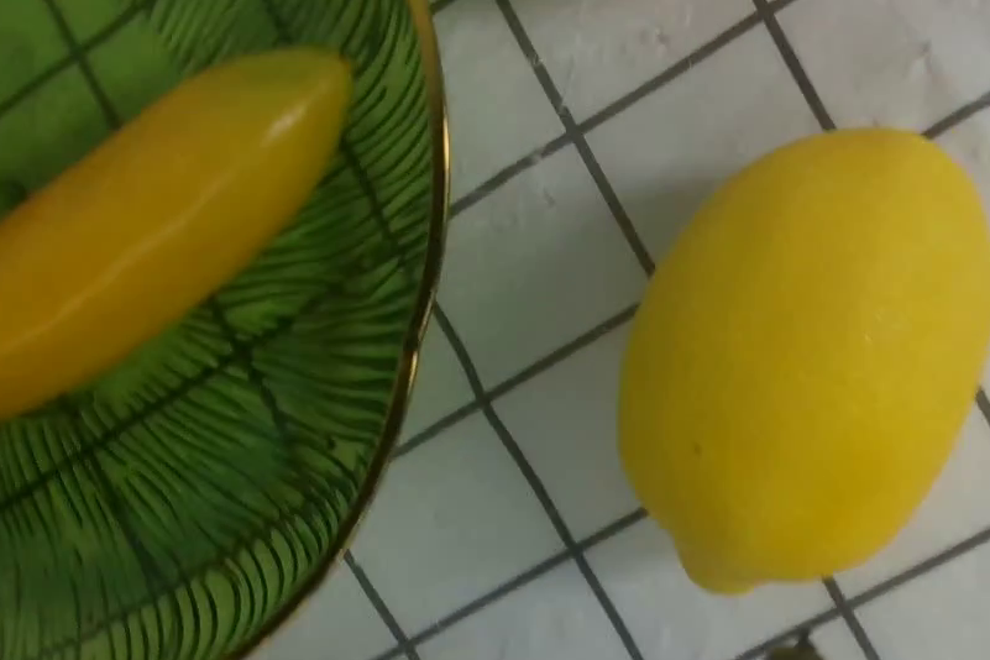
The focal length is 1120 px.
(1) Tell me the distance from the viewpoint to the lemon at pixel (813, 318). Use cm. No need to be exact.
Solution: 18 cm
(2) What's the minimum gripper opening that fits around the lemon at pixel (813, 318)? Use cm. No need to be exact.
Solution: 6 cm
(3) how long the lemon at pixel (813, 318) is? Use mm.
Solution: 89 mm
